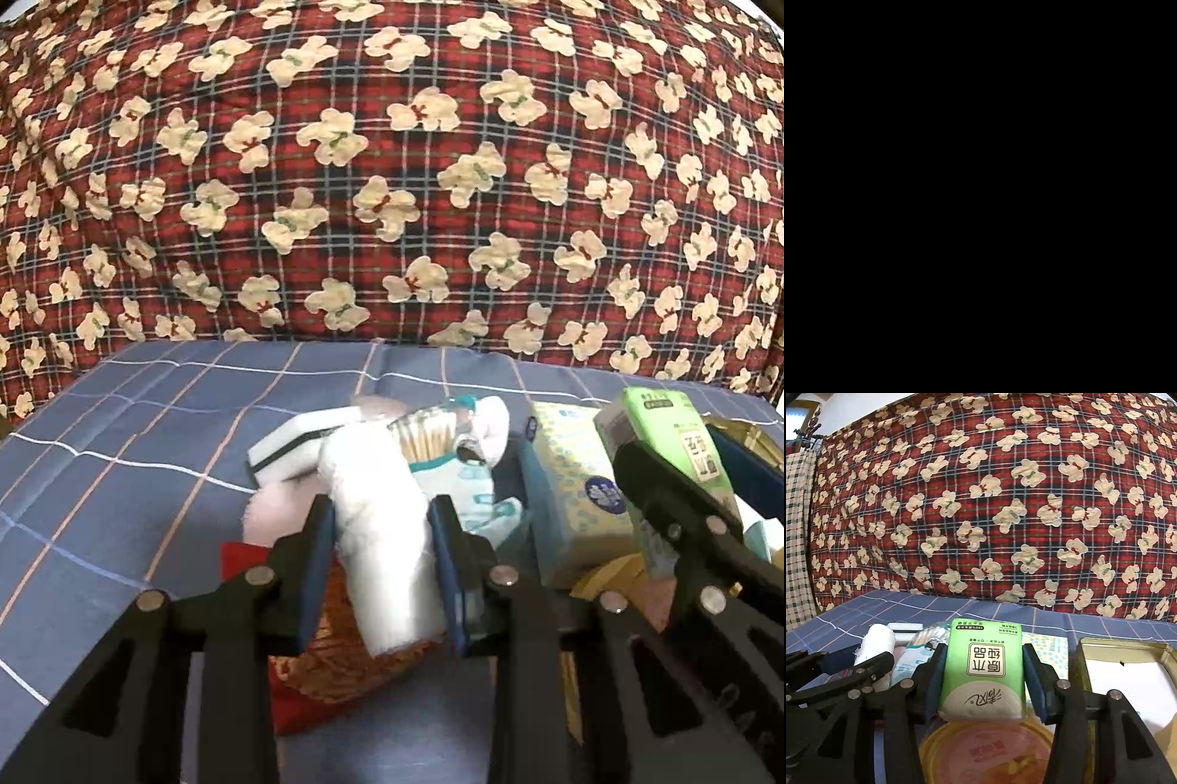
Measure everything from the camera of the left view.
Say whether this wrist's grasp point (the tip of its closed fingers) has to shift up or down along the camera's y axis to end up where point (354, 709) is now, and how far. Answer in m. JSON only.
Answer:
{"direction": "down", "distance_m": 0.088}

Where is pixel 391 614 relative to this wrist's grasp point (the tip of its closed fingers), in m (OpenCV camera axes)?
(0.003, 0.019, -0.041)

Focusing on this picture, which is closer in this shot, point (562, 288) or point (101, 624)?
point (101, 624)

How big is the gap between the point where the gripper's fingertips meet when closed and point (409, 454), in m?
0.048

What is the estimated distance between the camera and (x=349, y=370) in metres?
0.392

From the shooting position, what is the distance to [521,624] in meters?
0.060

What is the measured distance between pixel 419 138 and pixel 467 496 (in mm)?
367

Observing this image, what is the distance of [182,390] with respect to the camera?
33.6cm

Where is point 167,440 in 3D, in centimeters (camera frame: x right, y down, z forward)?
(-18.2, 3.8, 25.8)

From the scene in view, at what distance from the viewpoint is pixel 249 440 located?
0.266 meters

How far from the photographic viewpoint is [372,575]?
0.308 ft

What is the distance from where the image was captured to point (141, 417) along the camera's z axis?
0.283m

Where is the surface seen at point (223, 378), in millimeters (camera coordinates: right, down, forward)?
(-180, -16, 366)

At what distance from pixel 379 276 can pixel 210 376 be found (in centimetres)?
22.1

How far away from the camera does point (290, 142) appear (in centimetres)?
32.7

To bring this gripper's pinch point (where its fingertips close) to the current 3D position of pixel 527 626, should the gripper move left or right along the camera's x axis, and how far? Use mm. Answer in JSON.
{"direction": "right", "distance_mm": 31}

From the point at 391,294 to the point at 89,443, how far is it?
0.360 meters

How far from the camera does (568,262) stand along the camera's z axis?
405 mm

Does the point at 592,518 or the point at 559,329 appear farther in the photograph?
the point at 559,329

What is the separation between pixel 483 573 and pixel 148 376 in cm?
41.4

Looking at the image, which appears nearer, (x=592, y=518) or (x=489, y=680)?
(x=489, y=680)

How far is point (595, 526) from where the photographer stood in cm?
14.8

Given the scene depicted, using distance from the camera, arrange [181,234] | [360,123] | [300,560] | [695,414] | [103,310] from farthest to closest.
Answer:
[103,310] > [181,234] > [360,123] > [695,414] > [300,560]

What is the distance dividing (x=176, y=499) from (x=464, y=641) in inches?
8.24

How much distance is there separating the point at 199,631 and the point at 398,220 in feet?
1.331

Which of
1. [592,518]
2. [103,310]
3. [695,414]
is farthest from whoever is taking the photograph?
[103,310]

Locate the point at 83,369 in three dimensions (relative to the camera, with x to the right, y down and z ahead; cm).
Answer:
(-53.4, -4.9, 47.7)
